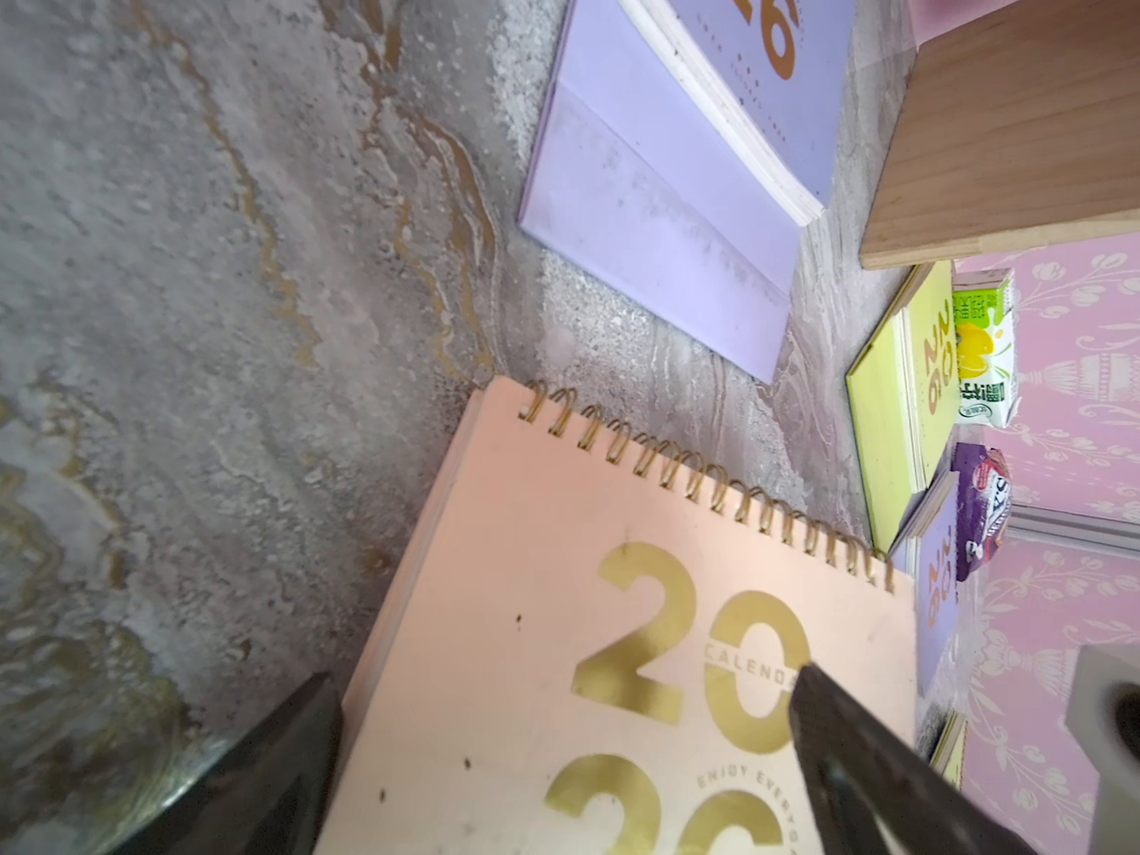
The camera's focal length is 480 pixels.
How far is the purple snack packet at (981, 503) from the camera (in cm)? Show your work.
Real size ≈ 12.2 cm
Opposite edges: (980, 445), (984, 563)
Size in pixels = √((984 - 980)² + (563 - 445)²) = 118 px
Depth = focal length · real size / size in pixels = 480 · 12.2 / 118 = 49.6 cm
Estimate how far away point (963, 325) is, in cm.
43.0
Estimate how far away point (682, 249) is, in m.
0.175
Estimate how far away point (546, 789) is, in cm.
10.0
